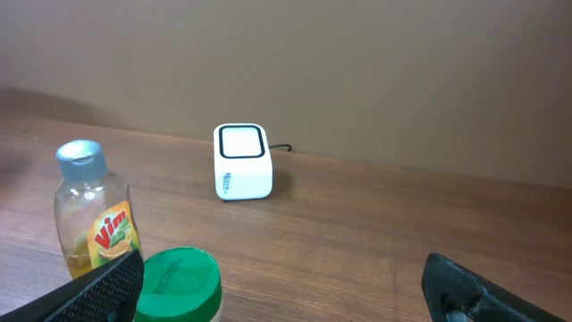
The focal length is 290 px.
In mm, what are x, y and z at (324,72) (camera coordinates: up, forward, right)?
(169, 564, 81)

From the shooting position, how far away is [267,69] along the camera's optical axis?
1.917 feet

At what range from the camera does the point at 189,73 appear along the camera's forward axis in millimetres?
623

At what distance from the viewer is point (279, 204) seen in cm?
45.7

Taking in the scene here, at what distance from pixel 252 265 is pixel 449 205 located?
34.9cm

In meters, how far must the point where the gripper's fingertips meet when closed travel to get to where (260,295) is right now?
0.235

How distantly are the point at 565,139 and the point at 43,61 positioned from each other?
1120mm

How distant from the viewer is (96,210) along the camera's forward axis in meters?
0.231

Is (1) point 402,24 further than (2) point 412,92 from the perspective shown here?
No

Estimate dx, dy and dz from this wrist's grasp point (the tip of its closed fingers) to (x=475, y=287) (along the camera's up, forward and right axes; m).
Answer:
(0.004, -0.025, 0.047)

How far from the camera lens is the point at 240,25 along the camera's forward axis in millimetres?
560

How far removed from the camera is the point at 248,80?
1.975ft

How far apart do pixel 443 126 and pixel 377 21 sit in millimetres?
237

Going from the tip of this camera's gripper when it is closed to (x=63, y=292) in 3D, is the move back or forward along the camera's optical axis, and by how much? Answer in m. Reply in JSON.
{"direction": "back", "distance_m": 0.029}

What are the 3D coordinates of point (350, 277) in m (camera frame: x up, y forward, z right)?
(-0.135, 0.332, 0.078)

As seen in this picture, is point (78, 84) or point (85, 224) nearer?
point (85, 224)

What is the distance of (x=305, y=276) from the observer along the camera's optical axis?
330 mm

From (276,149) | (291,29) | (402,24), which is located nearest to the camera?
(402,24)

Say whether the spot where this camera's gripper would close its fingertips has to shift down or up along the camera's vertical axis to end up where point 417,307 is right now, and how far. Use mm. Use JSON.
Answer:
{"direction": "down", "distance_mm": 119}

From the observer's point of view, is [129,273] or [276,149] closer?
[129,273]

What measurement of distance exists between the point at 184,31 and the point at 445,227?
1.945 ft

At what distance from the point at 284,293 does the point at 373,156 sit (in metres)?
0.391

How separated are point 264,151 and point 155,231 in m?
0.198

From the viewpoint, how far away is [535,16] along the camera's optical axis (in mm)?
461

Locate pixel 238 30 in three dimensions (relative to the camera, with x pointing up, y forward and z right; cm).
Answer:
(25.3, 56.5, -8.8)

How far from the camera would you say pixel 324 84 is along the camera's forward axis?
57.3 centimetres

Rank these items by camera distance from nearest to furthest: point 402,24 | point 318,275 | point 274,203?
1. point 318,275
2. point 274,203
3. point 402,24
